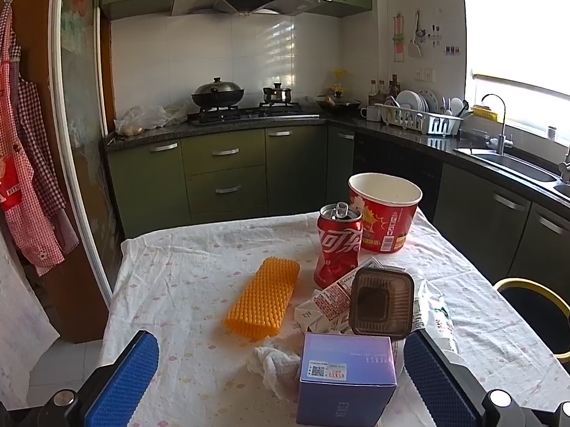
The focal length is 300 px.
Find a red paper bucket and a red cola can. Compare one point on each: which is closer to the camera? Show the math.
Red paper bucket: pixel (389, 222), depth ~ 46.1 cm
Red cola can: pixel (340, 228), depth ~ 36.4 cm
Depths: 36.4 < 46.1
Closer to the camera: red cola can
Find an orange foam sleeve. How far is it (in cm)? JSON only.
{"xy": [256, 317], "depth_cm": 34.2}
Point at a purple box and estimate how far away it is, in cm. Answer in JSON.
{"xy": [348, 374], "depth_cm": 21.5}
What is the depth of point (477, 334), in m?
0.327
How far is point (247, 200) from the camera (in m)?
1.727
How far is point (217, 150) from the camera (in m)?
1.534
